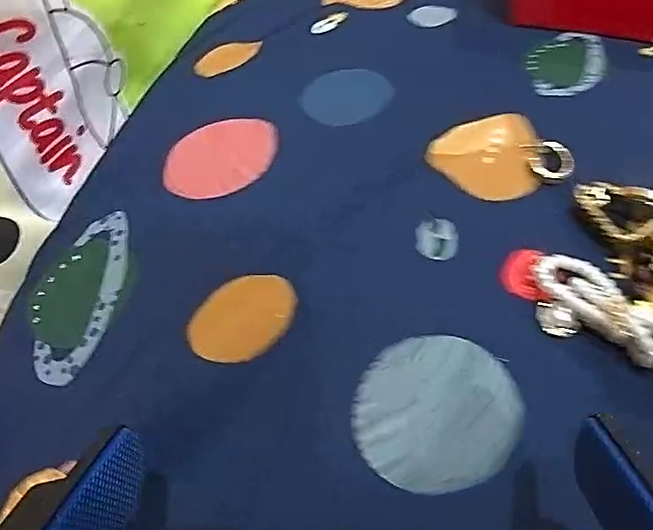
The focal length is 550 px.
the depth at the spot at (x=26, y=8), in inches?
about 7.5 in
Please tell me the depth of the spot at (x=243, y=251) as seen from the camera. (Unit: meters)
about 0.191 m
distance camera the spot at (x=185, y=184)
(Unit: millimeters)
about 215 mm
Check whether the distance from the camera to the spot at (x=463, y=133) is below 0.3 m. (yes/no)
yes
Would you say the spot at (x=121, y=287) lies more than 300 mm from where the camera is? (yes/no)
no
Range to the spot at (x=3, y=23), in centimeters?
about 18.5 cm
